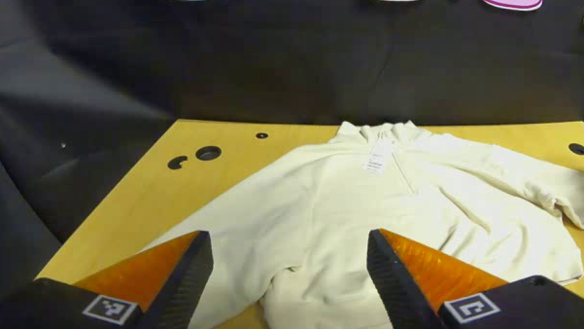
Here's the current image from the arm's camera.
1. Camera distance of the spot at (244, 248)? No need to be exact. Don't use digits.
forty-one centimetres
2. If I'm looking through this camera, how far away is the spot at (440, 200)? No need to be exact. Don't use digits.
forty-seven centimetres
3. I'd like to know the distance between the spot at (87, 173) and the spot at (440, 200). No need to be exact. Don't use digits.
seventy-eight centimetres
